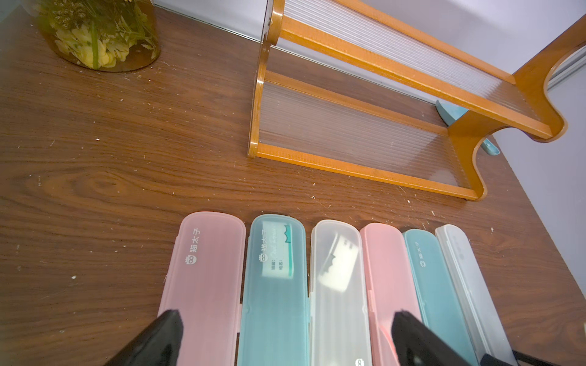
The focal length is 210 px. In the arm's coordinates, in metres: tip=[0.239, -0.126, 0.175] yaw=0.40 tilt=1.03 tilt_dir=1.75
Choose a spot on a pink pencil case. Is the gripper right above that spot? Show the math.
Pink pencil case: at (204, 275)
Where the gripper would land: (244, 320)
Offset right in the picture ≈ -0.048 m
Offset up in the picture ≈ 0.039 m
Picture right, in the arm's axes = (cos(yaw), sin(yaw)) = (cos(0.40), sin(0.40)) = (0.921, 0.389)
Picture up, in the arm's axes = (-sin(yaw), cos(yaw)) = (-0.389, 0.921)
Move = offset right · picture right + offset up · picture up = -0.048 · (0.921, 0.389) + 0.039 · (-0.389, 0.921) = (-0.059, 0.017) m
New position = tip + move = (0.239, -0.126) + (-0.059, 0.017) = (0.180, -0.109) m
Length of the move = √((-0.059)² + 0.017²) = 0.061 m
Lined up (within 0.02 m)? 0.061 ≥ 0.02, so no
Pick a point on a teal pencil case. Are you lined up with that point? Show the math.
Teal pencil case: at (273, 342)
Where the gripper would land: (244, 320)
Offset right in the picture ≈ 0.031 m
Offset up in the picture ≈ -0.019 m
Picture right, in the arm's axes = (cos(yaw), sin(yaw)) = (cos(0.40), sin(0.40)) = (0.921, 0.389)
Picture up, in the arm's axes = (-sin(yaw), cos(yaw)) = (-0.389, 0.921)
Move = offset right · picture right + offset up · picture up = 0.031 · (0.921, 0.389) + (-0.019) · (-0.389, 0.921) = (0.036, -0.005) m
New position = tip + move = (0.239, -0.126) + (0.036, -0.005) = (0.275, -0.131) m
Length of the move = √(0.036² + (-0.005)²) = 0.036 m
Lined up (within 0.02 m)? 0.036 ≥ 0.02, so no
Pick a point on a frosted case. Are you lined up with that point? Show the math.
Frosted case: at (338, 328)
Where the gripper would land: (244, 320)
Offset right in the picture ≈ 0.110 m
Offset up in the picture ≈ -0.007 m
Picture right, in the arm's axes = (cos(yaw), sin(yaw)) = (cos(0.40), sin(0.40)) = (0.921, 0.389)
Picture up, in the arm's axes = (-sin(yaw), cos(yaw)) = (-0.389, 0.921)
Move = offset right · picture right + offset up · picture up = 0.110 · (0.921, 0.389) + (-0.007) · (-0.389, 0.921) = (0.104, 0.036) m
New position = tip + move = (0.239, -0.126) + (0.104, 0.036) = (0.343, -0.090) m
Length of the move = √(0.104² + 0.036²) = 0.110 m
Lined up (within 0.02 m)? 0.110 ≥ 0.02, so no
